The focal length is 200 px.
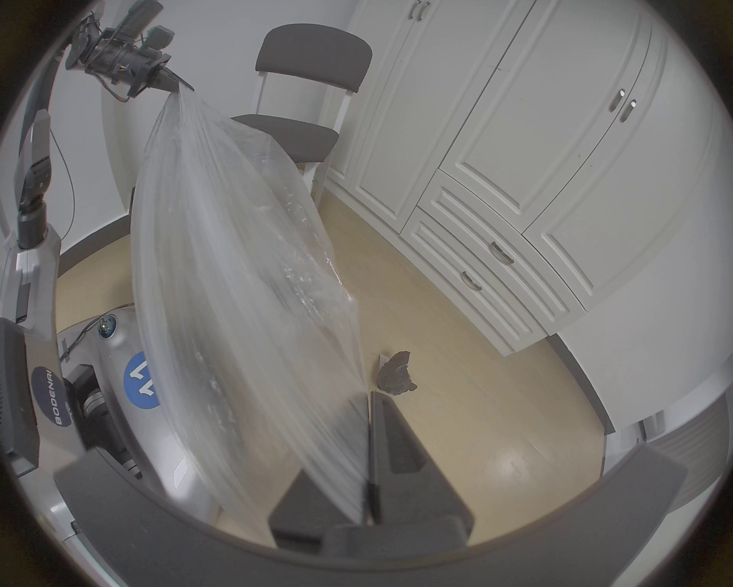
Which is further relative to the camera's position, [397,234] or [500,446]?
[397,234]

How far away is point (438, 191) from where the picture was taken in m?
0.716

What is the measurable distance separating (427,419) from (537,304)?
0.594 meters

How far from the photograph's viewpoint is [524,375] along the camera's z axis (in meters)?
0.818

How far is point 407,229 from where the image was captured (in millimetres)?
909

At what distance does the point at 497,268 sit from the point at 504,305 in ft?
0.557

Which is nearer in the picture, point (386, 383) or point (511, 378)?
point (386, 383)

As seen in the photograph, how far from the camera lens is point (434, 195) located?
28.92 inches

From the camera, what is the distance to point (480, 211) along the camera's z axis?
63.9cm

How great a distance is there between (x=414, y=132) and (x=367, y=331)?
0.800 meters

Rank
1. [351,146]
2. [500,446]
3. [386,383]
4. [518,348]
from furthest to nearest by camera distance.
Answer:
1. [351,146]
2. [518,348]
3. [500,446]
4. [386,383]

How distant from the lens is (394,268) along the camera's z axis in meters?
0.921

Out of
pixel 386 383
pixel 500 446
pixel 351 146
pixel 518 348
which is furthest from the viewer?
pixel 351 146

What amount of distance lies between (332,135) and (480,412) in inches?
43.96

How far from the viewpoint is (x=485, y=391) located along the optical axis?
27.32 inches

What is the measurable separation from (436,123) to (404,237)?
0.517 m

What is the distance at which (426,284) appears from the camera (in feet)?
3.051

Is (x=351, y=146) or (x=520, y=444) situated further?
(x=351, y=146)

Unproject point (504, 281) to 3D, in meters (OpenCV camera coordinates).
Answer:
(0.542, -0.049, 0.690)

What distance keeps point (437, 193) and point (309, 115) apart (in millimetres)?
1067

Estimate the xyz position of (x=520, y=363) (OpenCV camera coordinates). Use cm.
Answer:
(81.0, 36.8, 85.7)

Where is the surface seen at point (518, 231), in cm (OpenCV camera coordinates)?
(53.6, -22.2, 57.9)

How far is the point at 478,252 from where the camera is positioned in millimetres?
716
